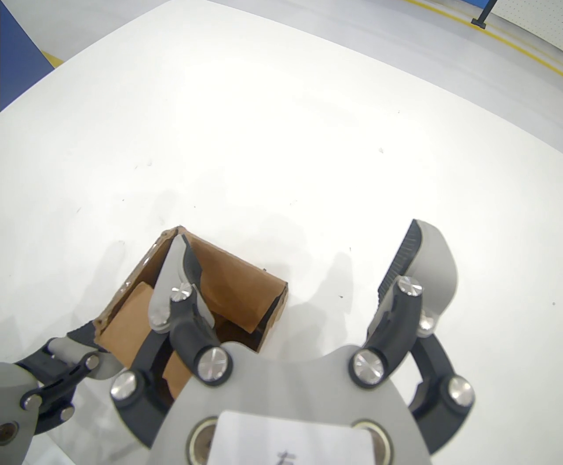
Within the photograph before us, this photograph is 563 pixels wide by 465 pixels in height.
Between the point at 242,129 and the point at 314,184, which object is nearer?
the point at 314,184

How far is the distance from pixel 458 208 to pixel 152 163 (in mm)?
356

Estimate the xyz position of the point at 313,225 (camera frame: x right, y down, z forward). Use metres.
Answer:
(0.027, 0.002, 0.220)

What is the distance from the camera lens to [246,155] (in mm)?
250

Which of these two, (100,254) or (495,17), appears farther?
(495,17)

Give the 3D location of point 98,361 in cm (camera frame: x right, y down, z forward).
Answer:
(-11.4, 8.3, 11.6)

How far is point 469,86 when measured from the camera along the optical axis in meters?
1.395

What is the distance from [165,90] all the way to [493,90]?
2114 mm

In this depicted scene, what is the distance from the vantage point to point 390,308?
0.076 metres

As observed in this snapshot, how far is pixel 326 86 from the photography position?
0.305 meters

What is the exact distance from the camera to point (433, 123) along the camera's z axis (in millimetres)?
290

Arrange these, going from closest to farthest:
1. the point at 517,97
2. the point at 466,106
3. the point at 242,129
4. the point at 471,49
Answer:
the point at 242,129 → the point at 466,106 → the point at 517,97 → the point at 471,49

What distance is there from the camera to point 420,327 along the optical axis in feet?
0.254

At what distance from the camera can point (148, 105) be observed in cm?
27.4

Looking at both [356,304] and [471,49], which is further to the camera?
[471,49]

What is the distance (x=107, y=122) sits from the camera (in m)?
0.258

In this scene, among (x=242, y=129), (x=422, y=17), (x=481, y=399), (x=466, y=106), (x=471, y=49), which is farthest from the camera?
(x=422, y=17)

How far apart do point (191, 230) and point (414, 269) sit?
193mm

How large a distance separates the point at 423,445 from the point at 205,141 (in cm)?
29.0

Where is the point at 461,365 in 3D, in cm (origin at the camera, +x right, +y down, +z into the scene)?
(15.1, 12.4, 17.6)

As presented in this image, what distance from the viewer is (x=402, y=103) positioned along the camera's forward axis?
30.0 centimetres

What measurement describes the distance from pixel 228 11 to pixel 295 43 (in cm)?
16.9

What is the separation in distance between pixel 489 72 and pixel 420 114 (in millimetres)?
2058
